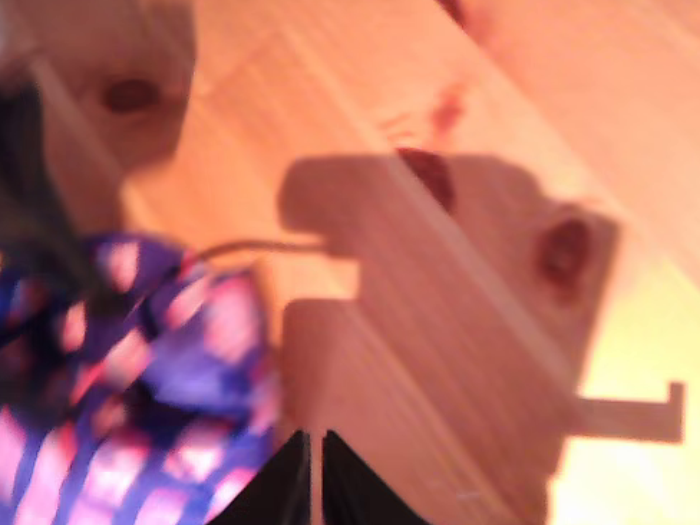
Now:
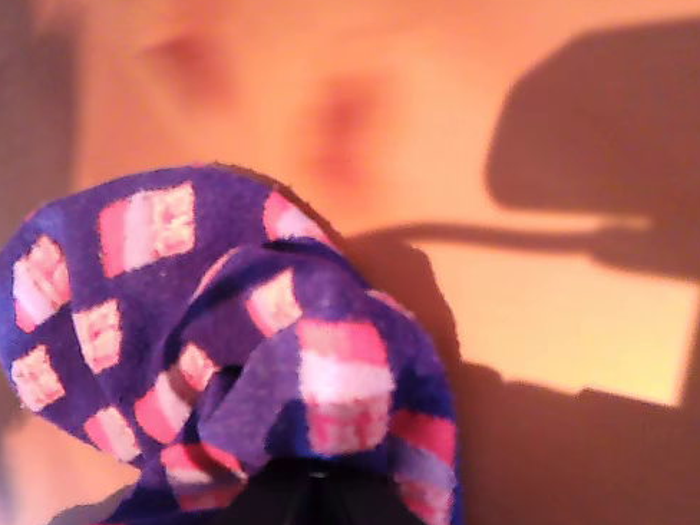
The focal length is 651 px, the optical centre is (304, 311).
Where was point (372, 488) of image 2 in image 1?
on the gripper
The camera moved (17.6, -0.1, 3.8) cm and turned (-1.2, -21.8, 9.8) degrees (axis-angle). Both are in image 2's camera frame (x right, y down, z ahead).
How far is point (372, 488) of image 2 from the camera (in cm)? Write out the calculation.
Match in image 1: it moves with the camera, so can't triangulate
Depth ≈ 10.6 cm
